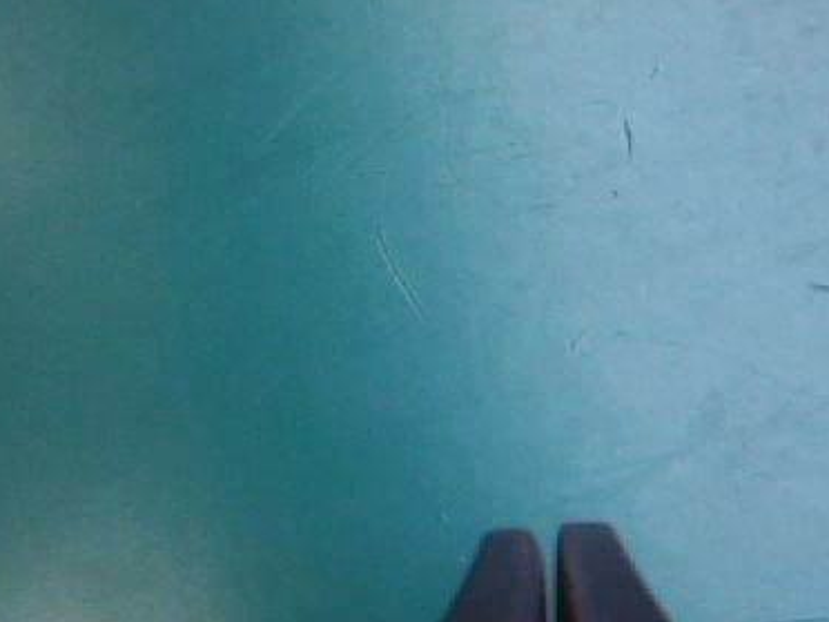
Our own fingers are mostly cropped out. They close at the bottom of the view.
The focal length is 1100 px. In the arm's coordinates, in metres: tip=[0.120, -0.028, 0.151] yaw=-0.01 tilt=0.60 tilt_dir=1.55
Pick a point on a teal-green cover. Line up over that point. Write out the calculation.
Teal-green cover: pixel (232, 241)
Spot straight below the gripper: (547, 599)
Offset right in the picture ≈ -0.059 m
Offset up in the picture ≈ 0.069 m
Picture right, in the arm's axes = (cos(yaw), sin(yaw)) = (cos(-0.01), sin(-0.01)) = (1.000, -0.010)
Picture up, in the arm's axes = (-sin(yaw), cos(yaw)) = (0.010, 1.000)
Move = offset right × picture right + offset up × picture up = -0.059 × (1.000, -0.010) + 0.069 × (0.010, 1.000) = (-0.058, 0.070) m
Goal = tip + move = (0.120, -0.028) + (-0.058, 0.070) = (0.062, 0.042) m
Length of the move = √((-0.058)² + 0.070²) = 0.091 m
Lined up before moving (within 0.02 m)? 0.091 ≥ 0.02, so no
